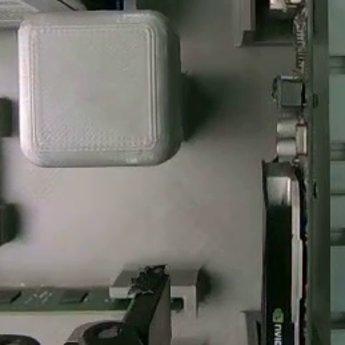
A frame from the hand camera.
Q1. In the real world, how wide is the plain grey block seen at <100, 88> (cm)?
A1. 3.0

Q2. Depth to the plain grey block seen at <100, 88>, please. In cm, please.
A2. 9.4

